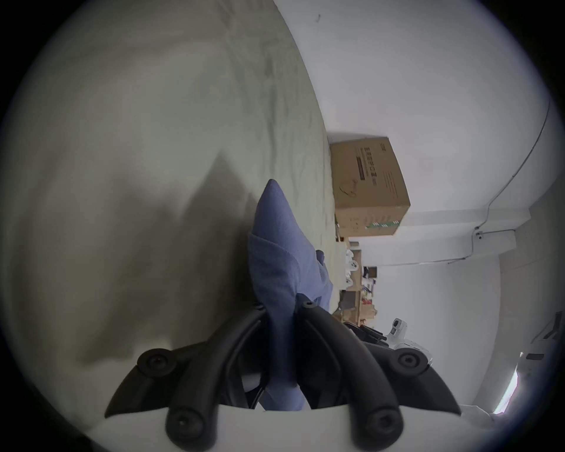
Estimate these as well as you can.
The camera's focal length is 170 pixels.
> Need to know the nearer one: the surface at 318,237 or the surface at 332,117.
The surface at 318,237
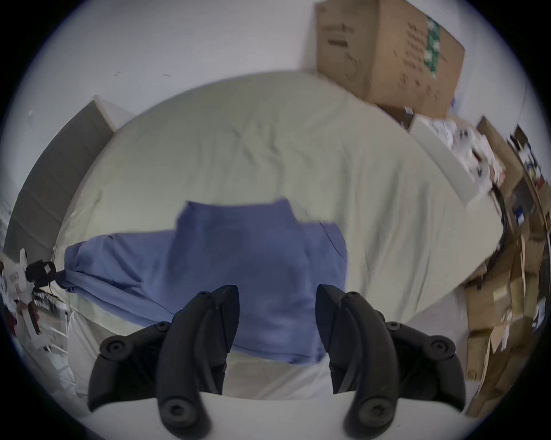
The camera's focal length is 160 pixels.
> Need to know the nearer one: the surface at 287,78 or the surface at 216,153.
The surface at 216,153
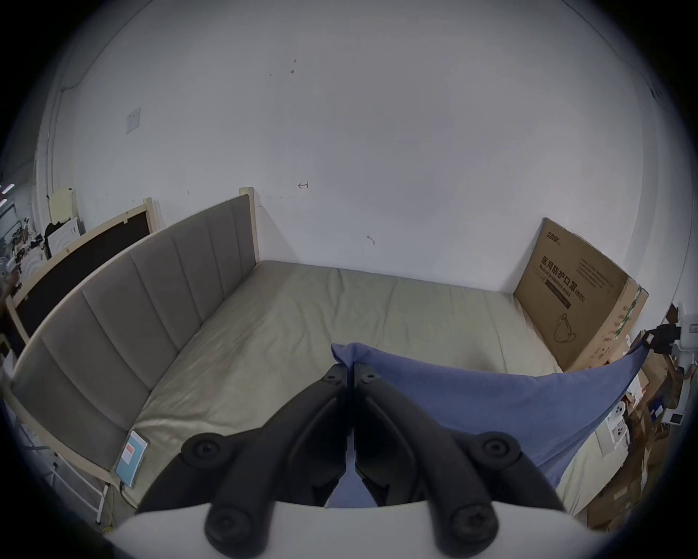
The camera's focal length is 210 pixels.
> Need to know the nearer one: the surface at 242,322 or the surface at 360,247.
The surface at 242,322
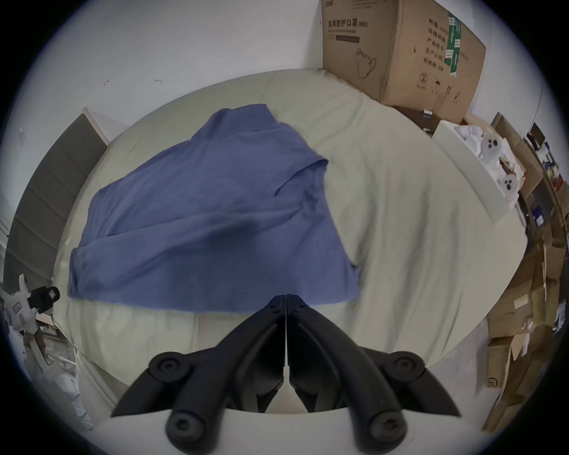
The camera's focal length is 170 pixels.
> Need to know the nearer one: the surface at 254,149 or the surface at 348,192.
The surface at 348,192
